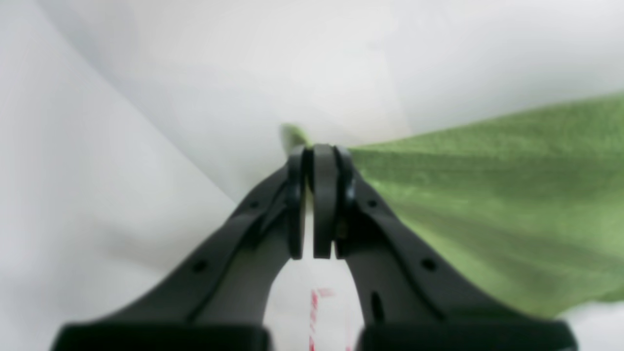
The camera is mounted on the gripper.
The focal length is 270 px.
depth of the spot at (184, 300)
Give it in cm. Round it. 5 centimetres.
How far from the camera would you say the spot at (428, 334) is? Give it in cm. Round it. 4 centimetres.
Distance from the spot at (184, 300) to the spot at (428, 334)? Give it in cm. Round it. 5 centimetres.
